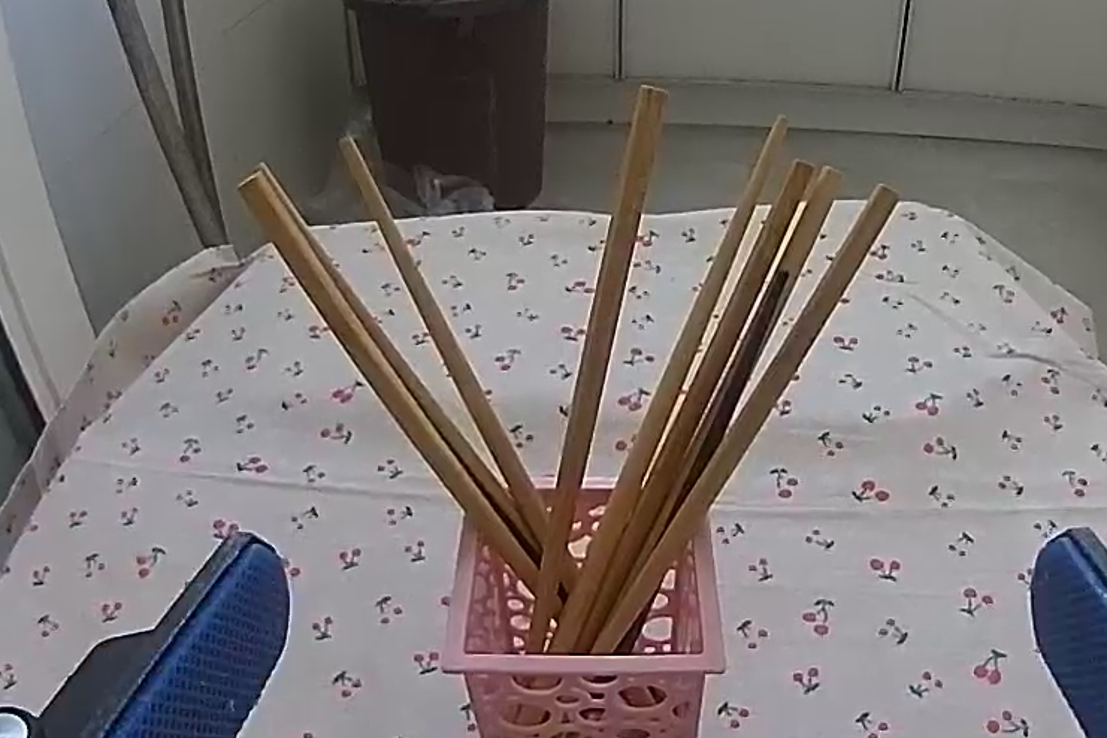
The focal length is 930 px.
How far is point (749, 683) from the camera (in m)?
0.34
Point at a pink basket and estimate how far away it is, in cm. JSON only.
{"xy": [577, 732], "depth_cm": 25.6}
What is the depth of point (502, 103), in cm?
105.0
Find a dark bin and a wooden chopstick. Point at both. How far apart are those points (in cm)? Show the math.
Dark bin: pixel (453, 30), depth ≈ 97.0 cm
Wooden chopstick: pixel (644, 583), depth ≈ 27.9 cm
Offset in the image plane ≈ 43.9 cm
Depth offset = 97.0 - 27.9 = 69.1 cm
Straight-line distance = sqrt(offset in the image plane^2 + depth offset^2) = sqrt(43.9^2 + 69.1^2) = 81.9 cm
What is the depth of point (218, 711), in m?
0.09
